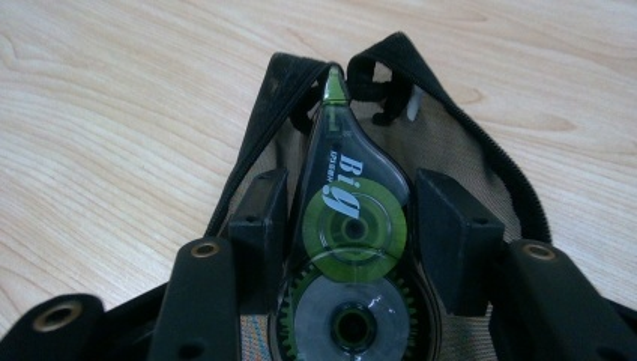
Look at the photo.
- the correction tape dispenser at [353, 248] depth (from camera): 7.8 cm
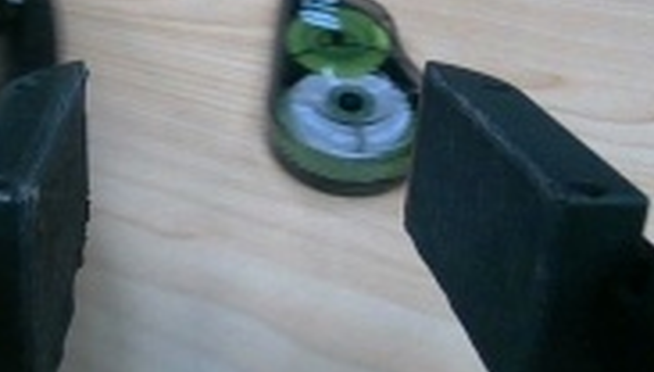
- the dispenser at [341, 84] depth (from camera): 22.7 cm
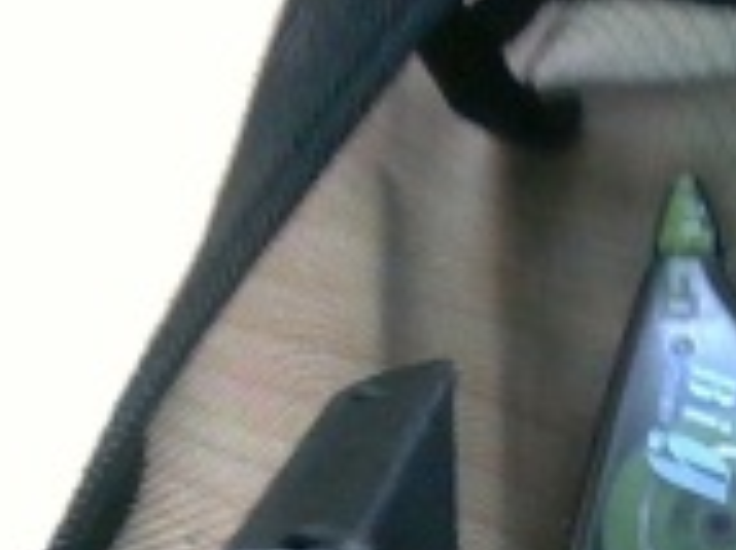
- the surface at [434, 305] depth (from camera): 17.4 cm
